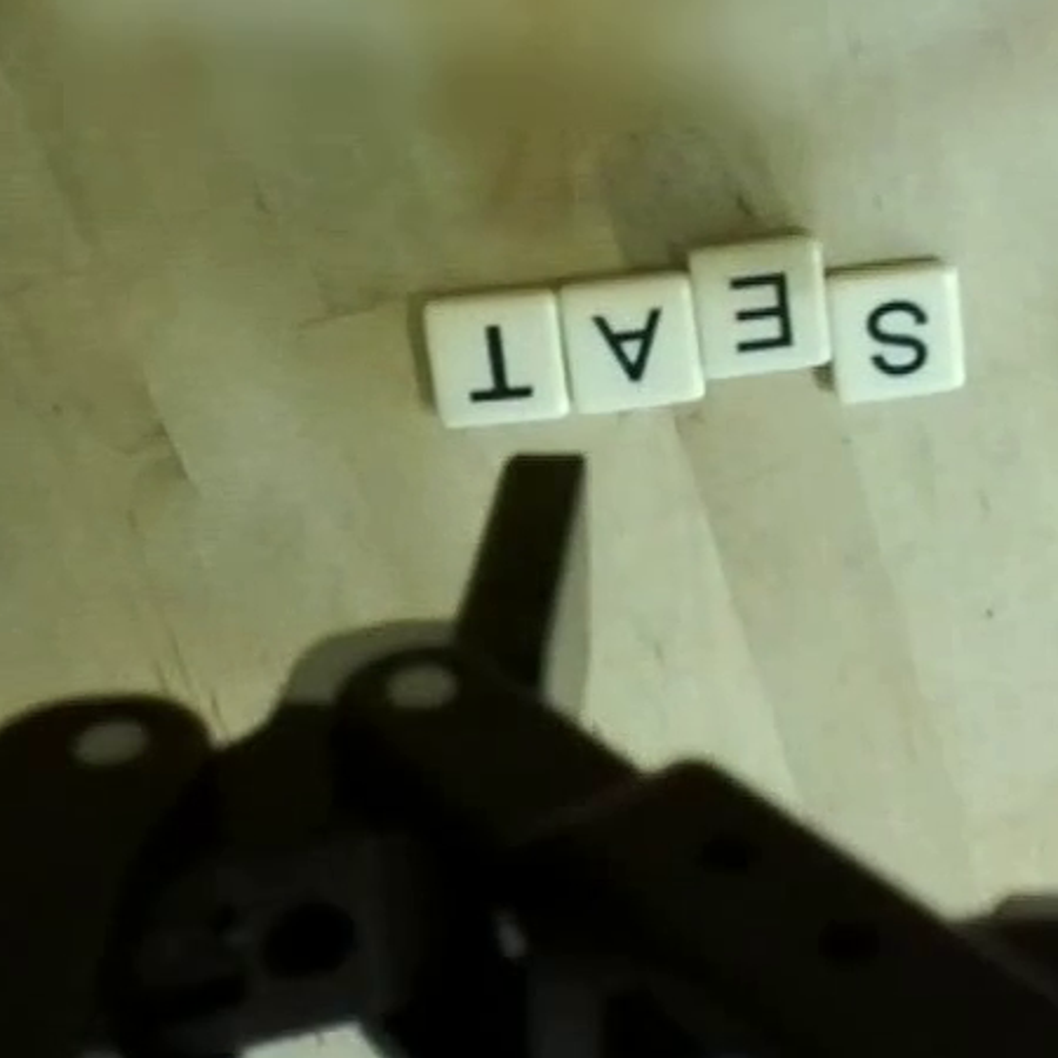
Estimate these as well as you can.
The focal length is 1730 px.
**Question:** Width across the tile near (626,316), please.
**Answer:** roughly 0.019 m

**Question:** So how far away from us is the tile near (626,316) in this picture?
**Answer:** roughly 0.243 m

